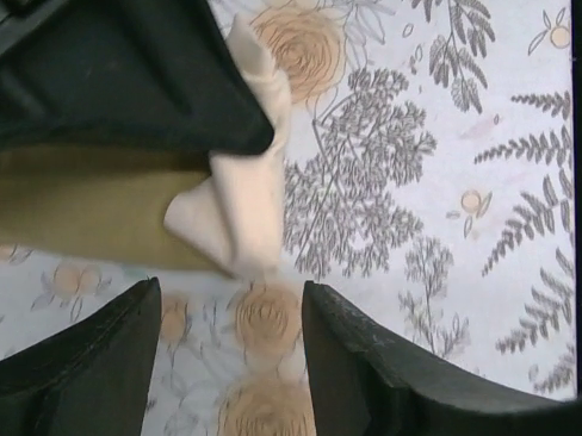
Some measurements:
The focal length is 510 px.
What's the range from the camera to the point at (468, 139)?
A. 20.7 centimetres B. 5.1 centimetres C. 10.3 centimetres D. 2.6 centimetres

A

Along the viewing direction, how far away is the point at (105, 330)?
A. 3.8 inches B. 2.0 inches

A

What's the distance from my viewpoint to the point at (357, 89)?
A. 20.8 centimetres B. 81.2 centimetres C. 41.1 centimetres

A

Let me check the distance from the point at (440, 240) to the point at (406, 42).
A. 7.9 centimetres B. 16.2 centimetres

A

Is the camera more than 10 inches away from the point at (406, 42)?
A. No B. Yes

A

